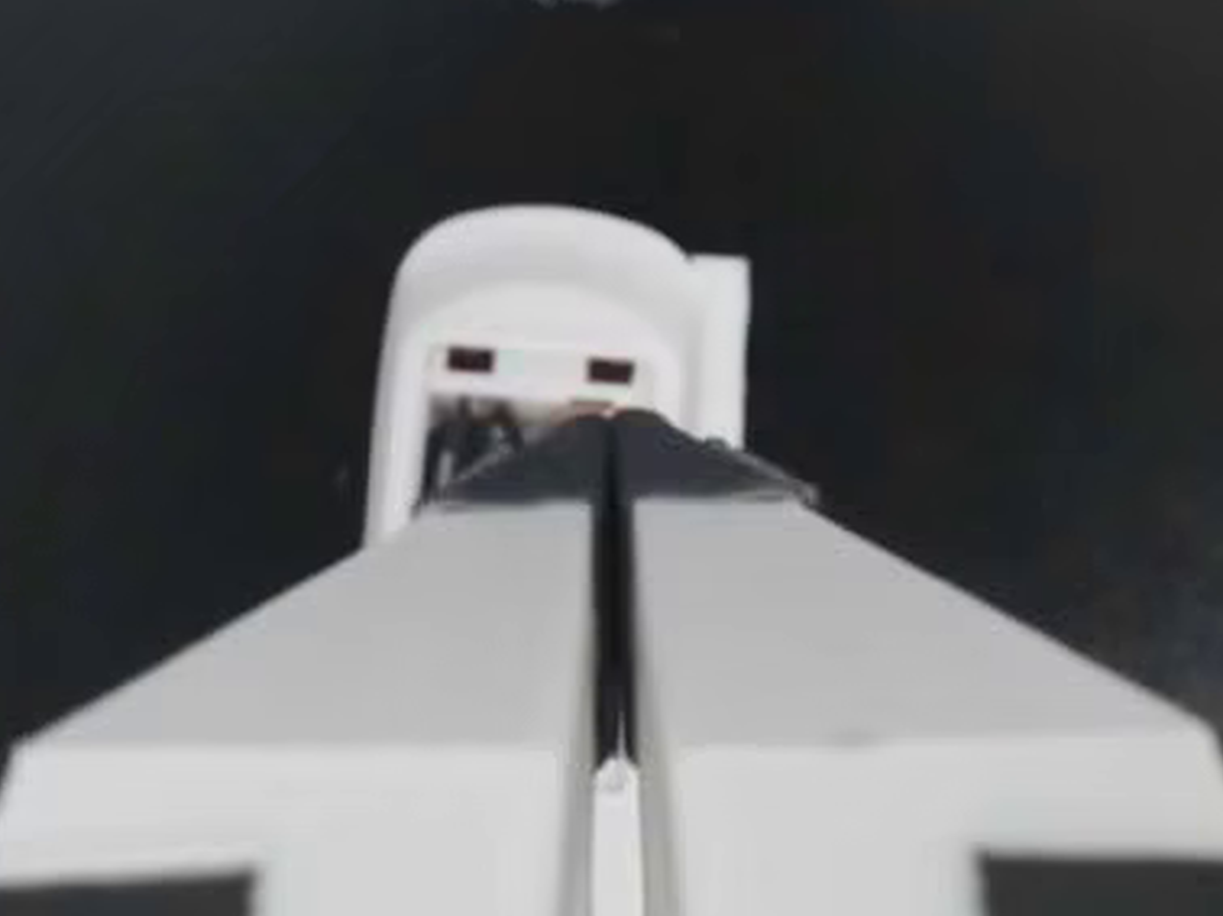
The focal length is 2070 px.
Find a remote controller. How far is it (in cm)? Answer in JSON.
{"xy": [548, 292], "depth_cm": 30.4}
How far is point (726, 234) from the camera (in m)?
0.33
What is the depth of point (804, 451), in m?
0.32
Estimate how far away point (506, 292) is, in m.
0.30
